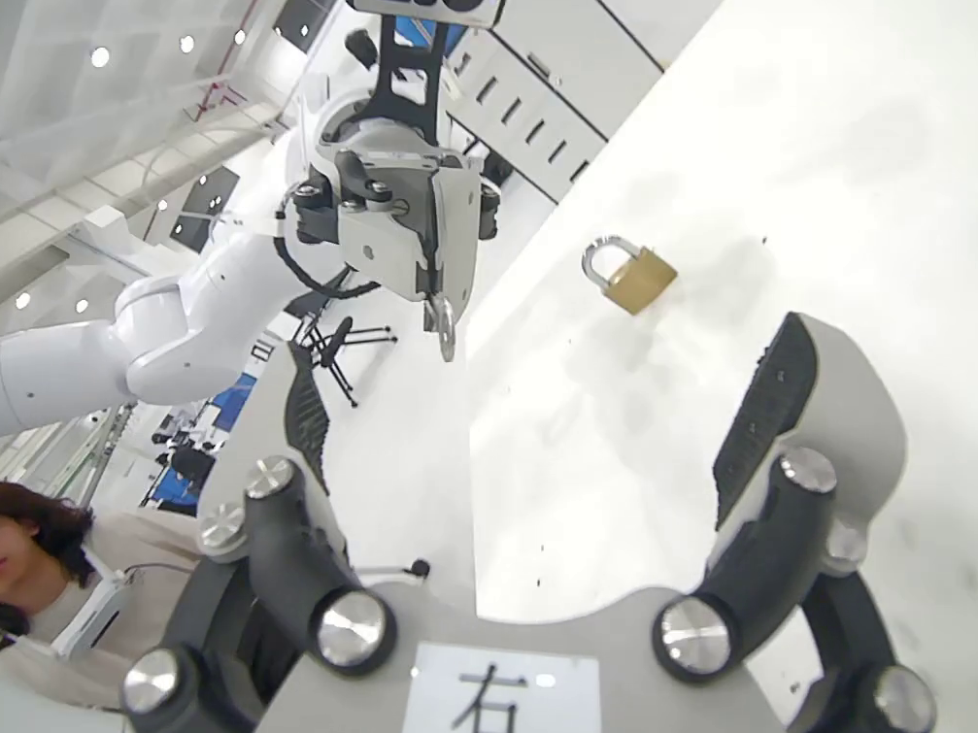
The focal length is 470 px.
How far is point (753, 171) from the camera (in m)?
0.298
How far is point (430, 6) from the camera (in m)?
0.186
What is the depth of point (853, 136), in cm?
24.4
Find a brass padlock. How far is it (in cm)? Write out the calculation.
Position in the image: (645, 276)
Endpoints: (603, 291), (647, 247)
Size in the image = sqrt((647 - 603)**2 + (291 - 247)**2) = 62 px
Actual size ~ 4.1 cm
Distance = focal length * actual size / size in the image = 470 * 4.1 / 62 = 31.1 cm
